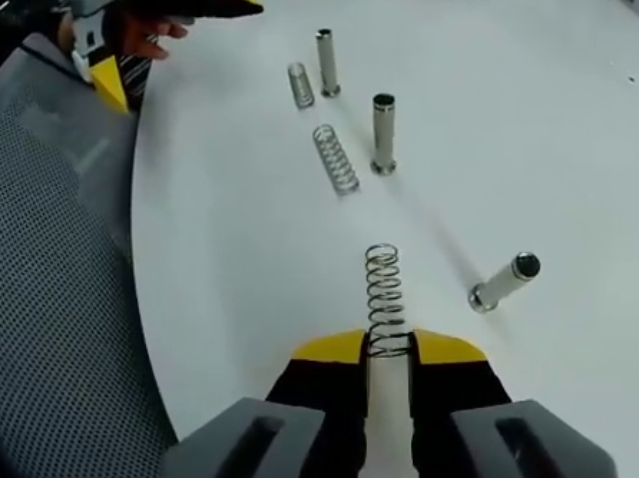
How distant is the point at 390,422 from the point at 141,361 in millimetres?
170

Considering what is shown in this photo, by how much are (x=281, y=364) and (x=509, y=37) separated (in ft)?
1.33

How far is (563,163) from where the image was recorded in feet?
0.56

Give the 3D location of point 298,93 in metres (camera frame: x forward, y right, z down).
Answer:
(0.234, -0.021, -0.120)

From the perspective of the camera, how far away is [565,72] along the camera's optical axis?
0.709ft

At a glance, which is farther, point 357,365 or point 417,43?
point 417,43

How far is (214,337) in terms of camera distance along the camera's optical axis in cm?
16.6

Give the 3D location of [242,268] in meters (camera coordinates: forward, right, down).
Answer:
(0.181, -0.047, 0.018)

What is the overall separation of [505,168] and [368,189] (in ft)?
0.33

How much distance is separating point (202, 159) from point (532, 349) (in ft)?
0.86

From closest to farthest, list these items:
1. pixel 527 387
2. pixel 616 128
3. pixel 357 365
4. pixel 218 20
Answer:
1. pixel 357 365
2. pixel 527 387
3. pixel 616 128
4. pixel 218 20

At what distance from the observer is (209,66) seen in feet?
0.96

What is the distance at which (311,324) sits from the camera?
160mm

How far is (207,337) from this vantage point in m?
0.17

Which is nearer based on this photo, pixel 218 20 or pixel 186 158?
pixel 186 158

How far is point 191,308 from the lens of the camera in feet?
0.58

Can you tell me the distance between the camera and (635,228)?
0.446 ft
